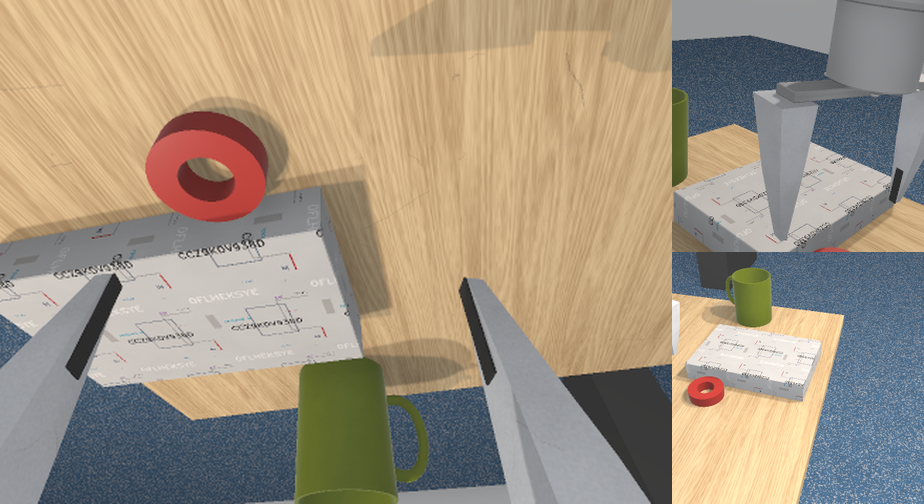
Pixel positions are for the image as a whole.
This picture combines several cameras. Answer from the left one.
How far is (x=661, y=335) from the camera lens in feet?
1.33

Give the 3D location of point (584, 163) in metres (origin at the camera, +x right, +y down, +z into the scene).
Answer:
(0.149, -0.055, 0.243)

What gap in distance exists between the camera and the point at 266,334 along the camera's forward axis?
12.07 inches

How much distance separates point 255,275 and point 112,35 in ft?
0.49

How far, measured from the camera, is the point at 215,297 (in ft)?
0.88

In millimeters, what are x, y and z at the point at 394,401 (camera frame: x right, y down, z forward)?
(58, 151, 434)

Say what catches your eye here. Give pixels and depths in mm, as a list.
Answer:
- box [192,290]: 263 mm
- mug [349,439]: 368 mm

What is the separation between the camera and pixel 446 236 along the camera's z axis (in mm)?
289

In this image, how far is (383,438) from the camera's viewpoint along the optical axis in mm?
385

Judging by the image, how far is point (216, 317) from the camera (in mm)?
289

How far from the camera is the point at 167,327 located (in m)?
0.30

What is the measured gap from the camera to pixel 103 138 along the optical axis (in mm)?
218
